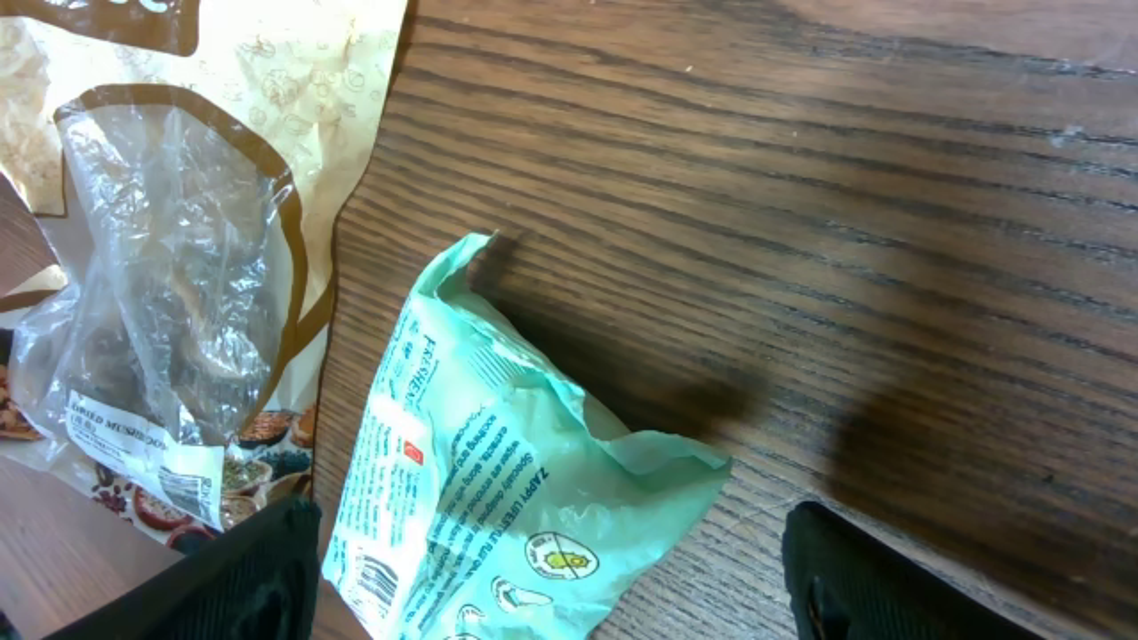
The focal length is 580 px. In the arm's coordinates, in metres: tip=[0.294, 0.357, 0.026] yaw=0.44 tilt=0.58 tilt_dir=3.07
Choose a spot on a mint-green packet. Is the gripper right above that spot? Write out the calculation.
Mint-green packet: at (516, 498)
Going straight down, the gripper lands at: (563, 528)
Offset right in the picture ~ -0.006 m
Offset up in the picture ~ 0.005 m
Picture right, in the arm's axes = (cos(yaw), sin(yaw)) = (cos(0.44), sin(0.44)) = (0.905, 0.426)
Picture up, in the arm's axes = (-sin(yaw), cos(yaw)) = (-0.426, 0.905)
Move = offset right * picture right + offset up * picture up = -0.006 * (0.905, 0.426) + 0.005 * (-0.426, 0.905) = (-0.008, 0.002) m
Target = tip + move = (0.294, 0.357) + (-0.008, 0.002) = (0.286, 0.359) m
Distance to move = sqrt((-0.008)**2 + 0.002**2) = 0.008 m
Lined up (within 0.02 m)? 0.008 < 0.02, so yes
